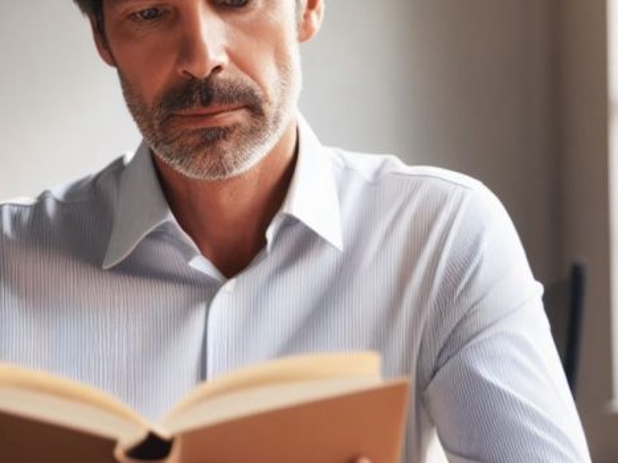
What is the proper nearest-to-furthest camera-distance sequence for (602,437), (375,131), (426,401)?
(426,401) < (602,437) < (375,131)

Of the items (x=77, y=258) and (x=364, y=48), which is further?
(x=364, y=48)

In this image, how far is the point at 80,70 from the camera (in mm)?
5758

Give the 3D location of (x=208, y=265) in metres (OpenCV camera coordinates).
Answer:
(-0.11, 0.04, 1.47)

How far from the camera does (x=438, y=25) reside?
5918 mm

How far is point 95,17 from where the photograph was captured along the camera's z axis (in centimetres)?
163

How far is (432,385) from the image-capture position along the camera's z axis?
1401 millimetres

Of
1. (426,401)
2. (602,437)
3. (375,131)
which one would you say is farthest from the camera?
(375,131)

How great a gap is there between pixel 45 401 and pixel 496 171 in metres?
5.02

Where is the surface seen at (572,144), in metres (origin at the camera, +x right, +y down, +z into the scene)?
(1.11, -0.36, 5.71)

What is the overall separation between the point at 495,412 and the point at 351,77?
462 centimetres

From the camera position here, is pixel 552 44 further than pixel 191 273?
Yes

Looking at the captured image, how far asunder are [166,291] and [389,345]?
9.8 inches

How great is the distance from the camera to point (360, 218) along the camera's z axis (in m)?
1.51

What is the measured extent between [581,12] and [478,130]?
67 centimetres

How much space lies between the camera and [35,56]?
5.73 m

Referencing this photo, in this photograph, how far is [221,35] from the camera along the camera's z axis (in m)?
1.45

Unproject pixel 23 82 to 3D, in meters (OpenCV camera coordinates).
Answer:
(-1.22, -0.63, 5.72)

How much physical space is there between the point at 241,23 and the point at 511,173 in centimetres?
451

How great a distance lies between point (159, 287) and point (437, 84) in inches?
179

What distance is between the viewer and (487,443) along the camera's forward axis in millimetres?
1310

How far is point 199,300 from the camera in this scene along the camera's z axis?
4.79 feet
